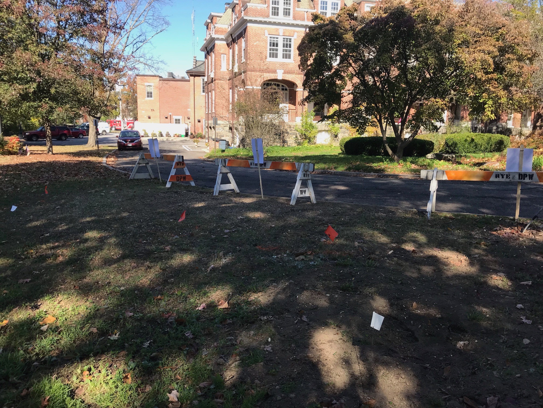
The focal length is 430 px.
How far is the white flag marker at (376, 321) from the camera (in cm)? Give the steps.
Edge pixels: (378, 314), (373, 328)
True size parallel to the image plane ≈ 13.6 cm
Apparent size = √((378 − 373)² + (328 − 314)²) = 15 px
Depth = focal length × true size / apparent size = 430 × 13.6 / 15 = 389.9 cm
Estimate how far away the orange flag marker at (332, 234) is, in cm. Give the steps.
Edge pixels: (326, 228), (335, 238)
True size parallel to the image plane ≈ 20.2 cm
Apparent size = √((335 − 326)² + (238 − 228)²) = 13 px
Depth = focal length × true size / apparent size = 430 × 20.2 / 13 = 668.2 cm
